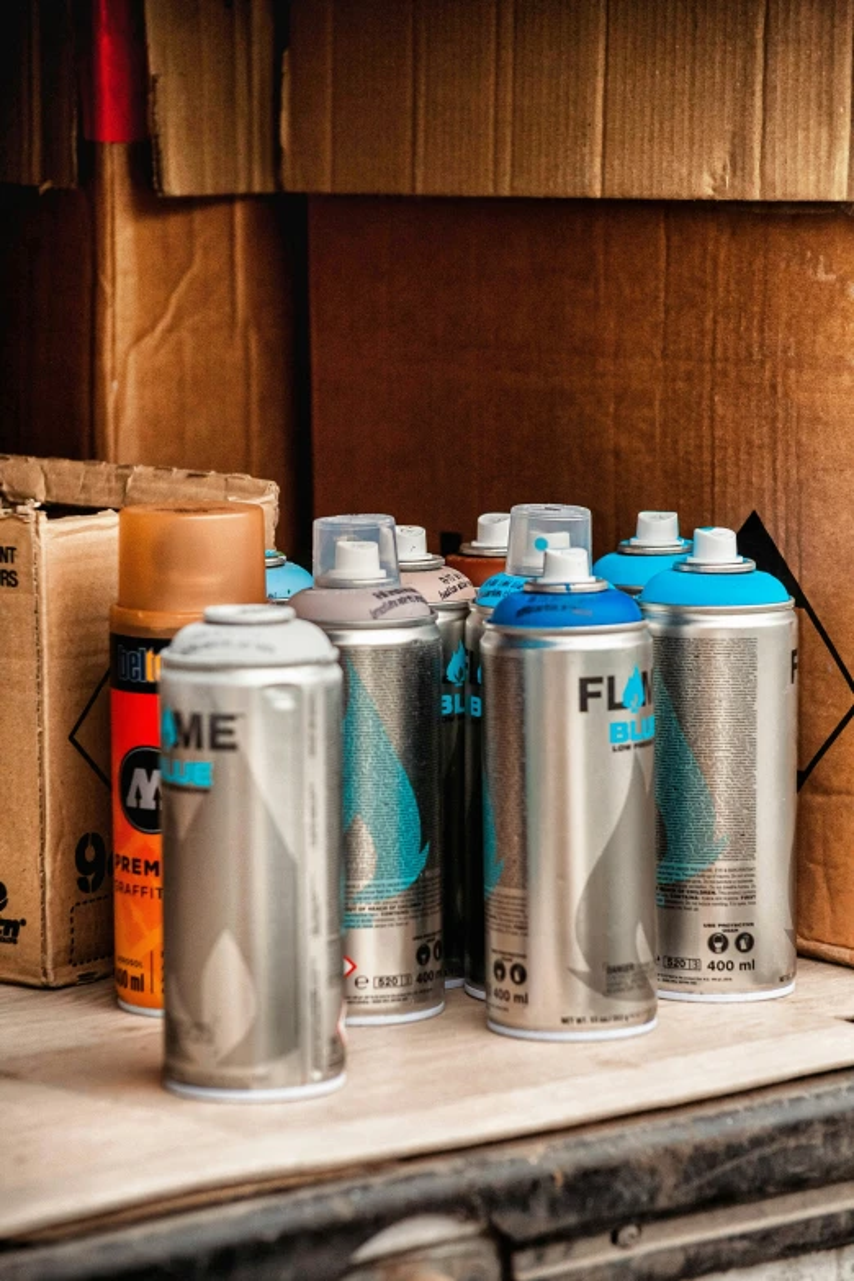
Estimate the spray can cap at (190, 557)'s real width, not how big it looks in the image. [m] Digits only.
0.059
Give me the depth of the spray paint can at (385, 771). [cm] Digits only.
116.1
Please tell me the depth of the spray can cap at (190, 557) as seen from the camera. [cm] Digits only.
116.1
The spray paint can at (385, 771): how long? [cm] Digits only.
20.9
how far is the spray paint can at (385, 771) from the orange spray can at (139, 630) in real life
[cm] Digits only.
11.7
